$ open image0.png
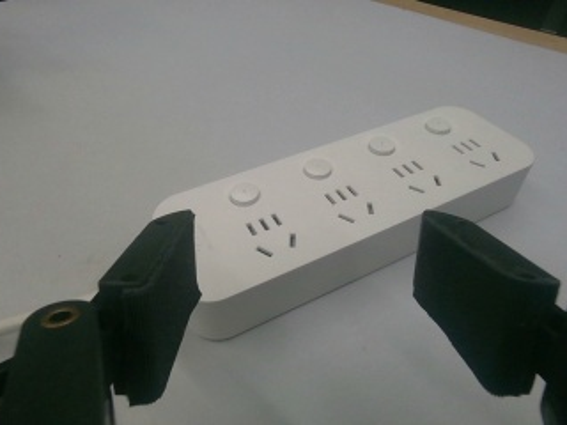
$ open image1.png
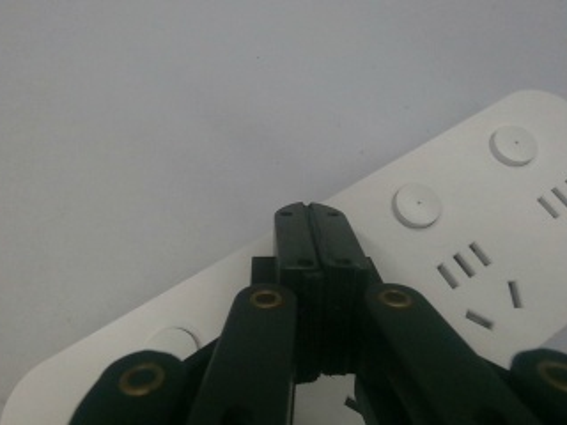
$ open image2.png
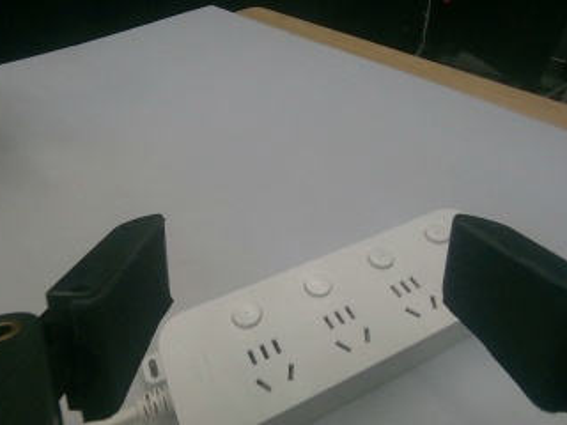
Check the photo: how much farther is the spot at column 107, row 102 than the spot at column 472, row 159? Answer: 7.4 centimetres
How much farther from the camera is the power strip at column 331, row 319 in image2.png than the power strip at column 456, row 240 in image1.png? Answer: 7.8 centimetres
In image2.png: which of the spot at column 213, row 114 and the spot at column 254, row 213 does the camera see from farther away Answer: the spot at column 213, row 114
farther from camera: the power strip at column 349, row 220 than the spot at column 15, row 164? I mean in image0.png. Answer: no
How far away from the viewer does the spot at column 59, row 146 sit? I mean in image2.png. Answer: 36.1 centimetres
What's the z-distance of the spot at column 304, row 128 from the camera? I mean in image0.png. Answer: 28.7 centimetres
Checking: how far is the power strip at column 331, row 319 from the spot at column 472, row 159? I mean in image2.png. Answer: 23.4 centimetres
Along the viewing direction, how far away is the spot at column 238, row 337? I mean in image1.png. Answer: 6.1 centimetres
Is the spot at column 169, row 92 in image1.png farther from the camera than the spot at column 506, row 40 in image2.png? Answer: no
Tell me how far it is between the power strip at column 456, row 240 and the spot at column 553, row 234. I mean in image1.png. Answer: 3.1 centimetres
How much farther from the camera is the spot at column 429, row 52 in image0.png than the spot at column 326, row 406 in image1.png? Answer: 28.7 centimetres
